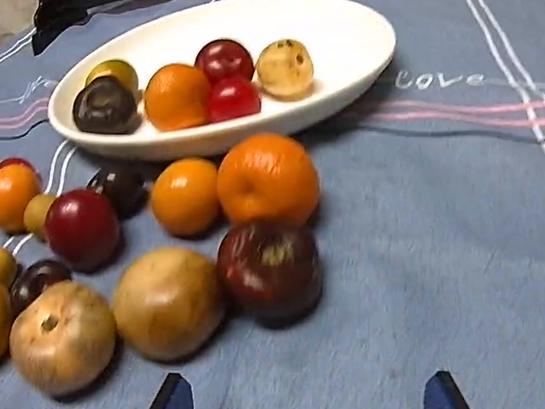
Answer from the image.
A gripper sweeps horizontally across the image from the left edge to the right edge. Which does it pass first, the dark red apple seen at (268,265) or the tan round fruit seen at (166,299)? the tan round fruit
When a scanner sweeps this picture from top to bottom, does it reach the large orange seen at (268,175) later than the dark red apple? no
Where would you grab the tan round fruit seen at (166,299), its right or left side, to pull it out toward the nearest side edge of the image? left
